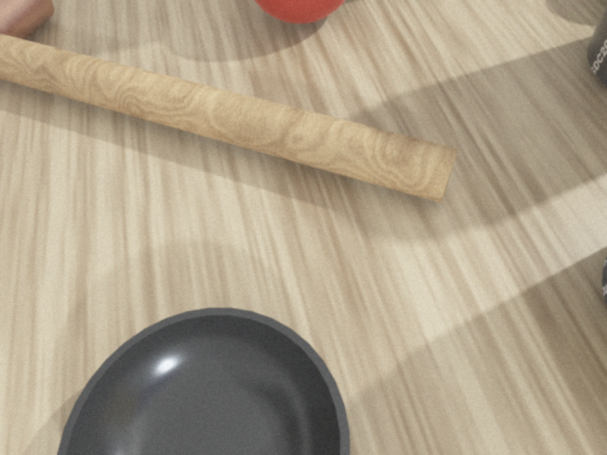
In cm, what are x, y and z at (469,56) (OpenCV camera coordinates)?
(9.4, -9.7, 28.2)

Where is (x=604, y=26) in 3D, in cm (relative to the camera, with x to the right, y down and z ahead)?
(15.0, -10.0, 24.9)

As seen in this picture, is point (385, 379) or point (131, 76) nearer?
point (385, 379)

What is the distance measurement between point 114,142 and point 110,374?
0.14 metres

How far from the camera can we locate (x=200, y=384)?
184 mm

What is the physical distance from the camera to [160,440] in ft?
0.57

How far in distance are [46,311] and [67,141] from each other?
0.10 metres

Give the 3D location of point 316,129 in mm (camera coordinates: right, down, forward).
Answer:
(6, -44, 224)

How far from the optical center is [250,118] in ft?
0.76

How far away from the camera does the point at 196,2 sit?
329mm

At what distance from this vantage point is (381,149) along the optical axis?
0.22 meters

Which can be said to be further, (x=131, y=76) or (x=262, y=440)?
(x=131, y=76)

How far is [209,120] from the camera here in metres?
0.24

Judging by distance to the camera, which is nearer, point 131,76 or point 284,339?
point 284,339

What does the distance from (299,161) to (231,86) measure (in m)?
0.08

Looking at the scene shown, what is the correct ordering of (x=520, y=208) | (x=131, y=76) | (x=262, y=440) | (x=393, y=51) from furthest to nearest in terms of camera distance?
(x=393, y=51)
(x=131, y=76)
(x=520, y=208)
(x=262, y=440)

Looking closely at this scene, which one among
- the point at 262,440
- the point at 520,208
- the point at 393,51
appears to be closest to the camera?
the point at 262,440

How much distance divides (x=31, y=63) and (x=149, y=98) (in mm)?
75

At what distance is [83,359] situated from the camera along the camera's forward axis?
197mm

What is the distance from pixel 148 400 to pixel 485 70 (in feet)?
0.77

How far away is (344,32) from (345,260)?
158mm

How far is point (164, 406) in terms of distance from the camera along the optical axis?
0.18 meters

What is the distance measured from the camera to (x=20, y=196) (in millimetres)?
246
